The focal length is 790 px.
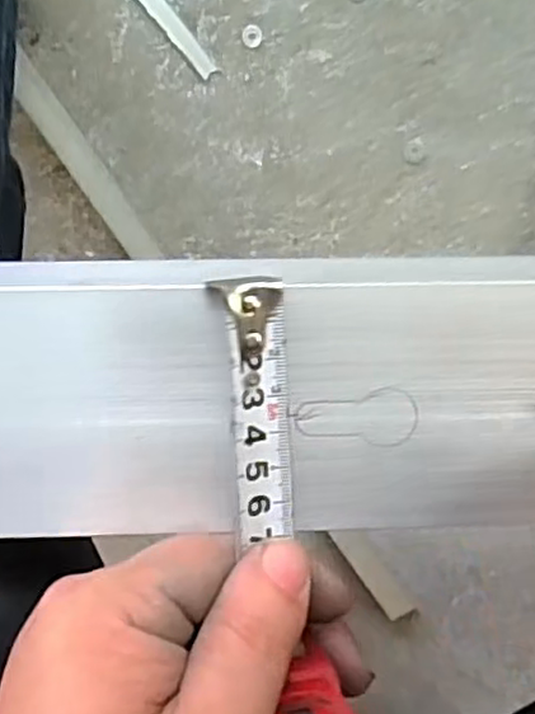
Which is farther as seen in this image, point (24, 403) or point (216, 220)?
point (216, 220)

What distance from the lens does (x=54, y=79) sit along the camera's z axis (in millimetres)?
624

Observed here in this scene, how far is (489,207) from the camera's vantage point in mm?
688

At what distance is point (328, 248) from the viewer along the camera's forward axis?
0.68 meters

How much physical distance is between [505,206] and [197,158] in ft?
0.88

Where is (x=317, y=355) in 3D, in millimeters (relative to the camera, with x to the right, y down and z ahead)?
(13, -1, 209)

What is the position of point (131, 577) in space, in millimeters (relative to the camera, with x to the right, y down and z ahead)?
(-34, 55, 196)

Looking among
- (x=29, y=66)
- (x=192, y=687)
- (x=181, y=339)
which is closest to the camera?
(x=192, y=687)

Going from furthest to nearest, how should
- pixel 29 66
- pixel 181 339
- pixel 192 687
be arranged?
pixel 29 66 > pixel 181 339 > pixel 192 687

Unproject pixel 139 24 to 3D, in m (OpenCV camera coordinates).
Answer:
(-0.103, -0.266, 0.620)

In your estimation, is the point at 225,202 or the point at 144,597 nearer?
the point at 144,597

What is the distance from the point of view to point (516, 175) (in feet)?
2.24

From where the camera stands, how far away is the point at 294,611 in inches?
8.01

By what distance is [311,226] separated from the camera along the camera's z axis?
26.56 inches

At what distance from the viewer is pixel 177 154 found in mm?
650

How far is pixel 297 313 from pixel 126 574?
7.9cm

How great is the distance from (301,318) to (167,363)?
0.04 meters

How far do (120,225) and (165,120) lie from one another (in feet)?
0.32

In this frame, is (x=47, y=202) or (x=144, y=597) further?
(x=47, y=202)

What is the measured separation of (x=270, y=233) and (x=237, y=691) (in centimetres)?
52.1

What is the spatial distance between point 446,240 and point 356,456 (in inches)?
20.02

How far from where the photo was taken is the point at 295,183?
26.06 inches

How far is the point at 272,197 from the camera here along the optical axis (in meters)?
0.66
